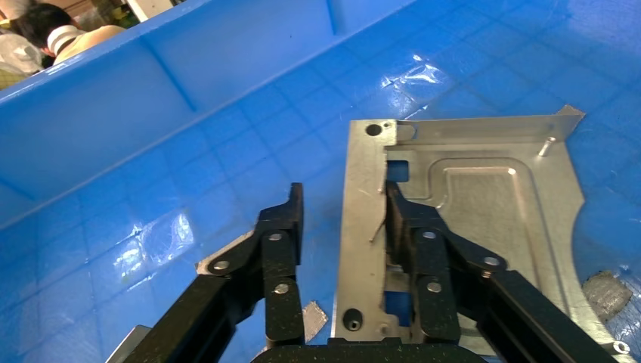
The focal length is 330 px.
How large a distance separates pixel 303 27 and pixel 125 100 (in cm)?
15.3

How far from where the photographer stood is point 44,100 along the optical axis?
22.0 centimetres

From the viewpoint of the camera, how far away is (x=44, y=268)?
238 millimetres

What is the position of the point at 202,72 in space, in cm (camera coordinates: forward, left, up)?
(25.6, 9.3, 8.8)

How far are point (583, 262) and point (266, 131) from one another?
0.719ft

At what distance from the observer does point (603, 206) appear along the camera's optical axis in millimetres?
183

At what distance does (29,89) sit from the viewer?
0.212 metres

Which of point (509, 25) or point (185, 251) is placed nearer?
point (185, 251)

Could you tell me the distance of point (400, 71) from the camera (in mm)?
274

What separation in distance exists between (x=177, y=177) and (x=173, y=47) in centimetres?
9.6

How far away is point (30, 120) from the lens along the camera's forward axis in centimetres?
22.4

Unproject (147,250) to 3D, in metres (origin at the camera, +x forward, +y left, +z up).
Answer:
(0.229, 0.122, -0.045)

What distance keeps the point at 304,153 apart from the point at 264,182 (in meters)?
0.036

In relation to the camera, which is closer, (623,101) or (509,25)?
(623,101)

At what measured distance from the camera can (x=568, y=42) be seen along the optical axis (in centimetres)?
25.4

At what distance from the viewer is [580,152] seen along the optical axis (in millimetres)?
203
